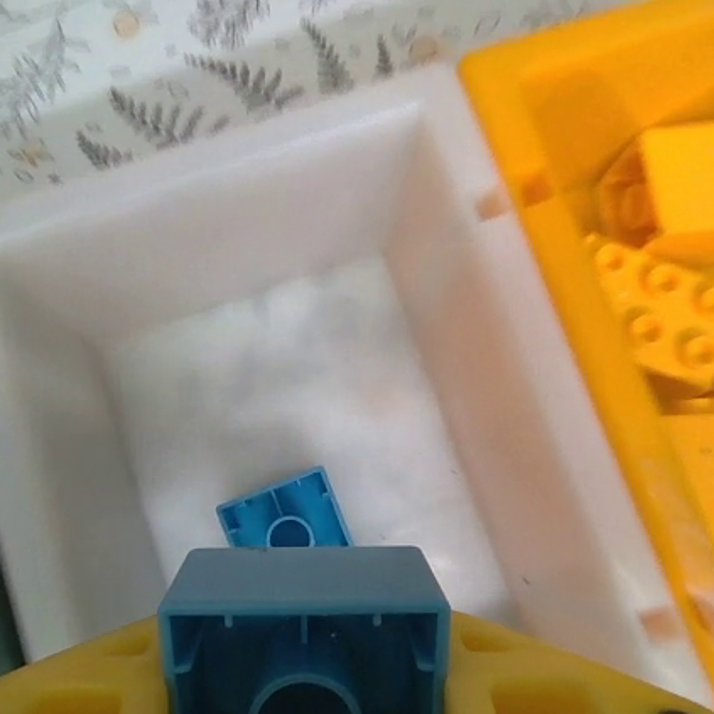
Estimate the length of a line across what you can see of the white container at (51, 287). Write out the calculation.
True size: about 11.8 cm
Opposite edges: (7, 568), (581, 383)
Size in pixels = sqrt((581 - 7)^2 + (568 - 383)^2) = 603 px
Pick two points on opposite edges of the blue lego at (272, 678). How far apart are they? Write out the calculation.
True size: about 3.0 cm
Opposite edges: (167, 678), (444, 678)
Size in pixels = 444 - 167 = 277 px
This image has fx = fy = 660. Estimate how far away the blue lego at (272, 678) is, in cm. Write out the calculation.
Depth = focal length * true size / size in pixels = 660 * 3.0 / 277 = 7.1 cm
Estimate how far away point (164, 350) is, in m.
0.21
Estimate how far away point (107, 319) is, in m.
0.19
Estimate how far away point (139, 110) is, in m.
0.23
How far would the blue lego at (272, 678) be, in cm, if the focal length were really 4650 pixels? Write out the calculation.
Depth = focal length * true size / size in pixels = 4650 * 3.0 / 277 = 50.4 cm
